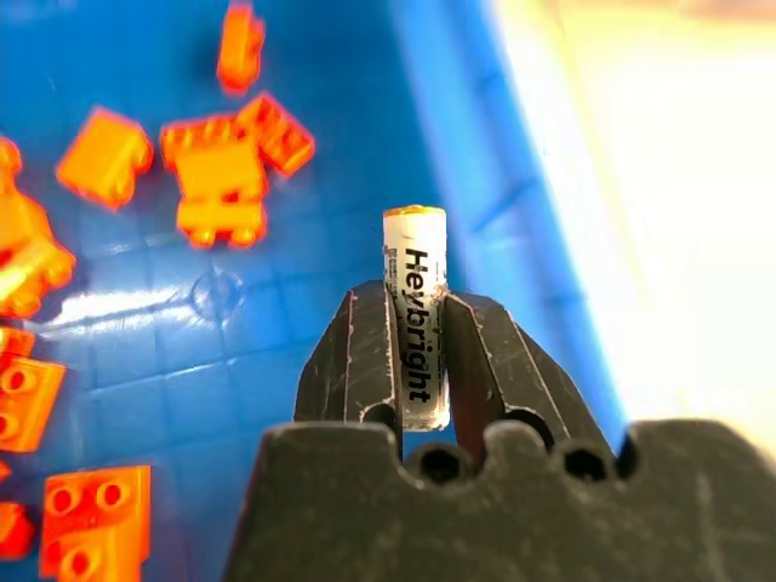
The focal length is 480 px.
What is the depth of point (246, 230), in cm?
18.4
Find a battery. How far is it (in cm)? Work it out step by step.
Location: (414, 229)
Endpoints: (414, 205), (417, 431)
Apparent span = √((417 − 414)² + (431 − 205)²) = 226 px
Actual span ≈ 4.9 cm
Depth = focal length × actual span ÷ apparent span = 480 × 4.9 ÷ 226 = 10.4 cm
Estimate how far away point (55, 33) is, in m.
0.210
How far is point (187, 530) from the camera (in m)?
0.164
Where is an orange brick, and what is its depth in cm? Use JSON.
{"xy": [112, 150], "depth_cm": 18.2}
